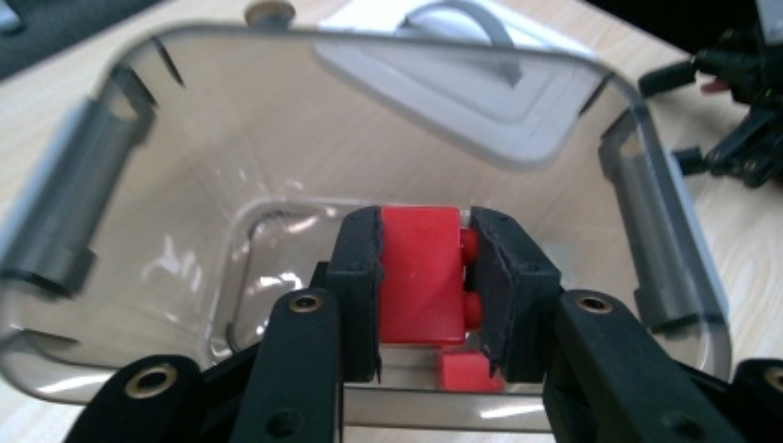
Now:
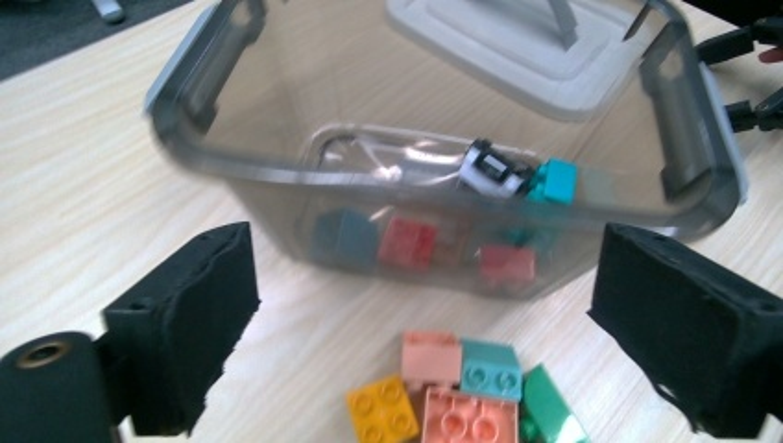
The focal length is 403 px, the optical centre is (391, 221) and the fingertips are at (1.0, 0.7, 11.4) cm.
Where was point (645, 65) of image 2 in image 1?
[604, 148]
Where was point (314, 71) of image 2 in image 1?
[227, 135]
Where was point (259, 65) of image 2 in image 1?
[154, 151]
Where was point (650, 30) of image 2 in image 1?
[609, 111]
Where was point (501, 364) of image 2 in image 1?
out of view
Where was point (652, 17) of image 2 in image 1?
[610, 96]
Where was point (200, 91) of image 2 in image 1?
[66, 240]
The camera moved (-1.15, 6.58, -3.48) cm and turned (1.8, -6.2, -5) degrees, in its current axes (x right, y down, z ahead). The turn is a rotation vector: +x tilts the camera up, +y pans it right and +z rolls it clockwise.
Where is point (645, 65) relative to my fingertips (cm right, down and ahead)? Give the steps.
In image 1: (604, 148)
Lens distortion: small
Corrected for the turn = (604, 148) rotated by (-1.8, 6.2, 5) degrees = (668, 178)
Parallax in y = 178 − 65 = 113 px
Pixels from centre = 178 − 221 = -43 px
Depth = (focal length × move down − pixels from centre × move ahead) / parallax = (403 × 6.58 − (-43) × (-3.48)) / 113 = (2651.74 − 149.64) / 113 = 2502.1 / 113 = 22.1 cm
Right of the camera ≈ 14.1 cm
Down from the camera ≈ -8.7 cm
From the fingertips = (right, down, depth) − fingertips = (14.1, -8.7, 22.1) − (1.0, 0.7, 11.4) = (13.1, -9.4, 10.7) cm
Would closing now pinch that exact spot? no
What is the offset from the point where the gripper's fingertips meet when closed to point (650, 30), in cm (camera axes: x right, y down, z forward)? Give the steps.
In image 1: (609, 111)
Lens distortion: small
Corrected for the turn = (609, 111) rotated by (-1.8, 6.2, 5) degrees = (676, 140)
Parallax in y = 140 − 30 = 110 px
Pixels from centre = 140 − 221 = -81 px
Depth = (focal length × move down − pixels from centre × move ahead) / parallax = (403 × 6.58 − (-81) × (-3.48)) / 110 = (2651.74 − 281.88) / 110 = 2369.86 / 110 = 21.5 cm
Right of the camera ≈ 14.1 cm
Down from the camera ≈ -10.4 cm
From the fingertips = (right, down, depth) − fingertips = (14.1, -10.4, 21.5) − (1.0, 0.7, 11.4) = (13.1, -11.1, 10.1) cm
Would closing now pinch that exact spot? no
